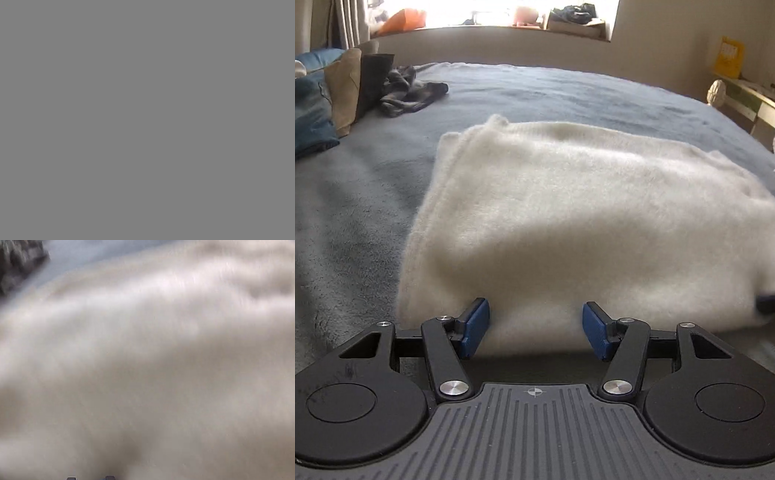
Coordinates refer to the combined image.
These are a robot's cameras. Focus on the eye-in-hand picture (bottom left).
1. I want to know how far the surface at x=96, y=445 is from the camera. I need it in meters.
0.181 m
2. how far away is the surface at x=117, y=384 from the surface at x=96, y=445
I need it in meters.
0.045 m
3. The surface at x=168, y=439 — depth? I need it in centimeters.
16.6 cm
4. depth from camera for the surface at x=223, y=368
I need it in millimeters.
173 mm
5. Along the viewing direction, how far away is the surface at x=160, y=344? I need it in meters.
0.203 m
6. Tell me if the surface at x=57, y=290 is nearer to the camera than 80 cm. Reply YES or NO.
YES
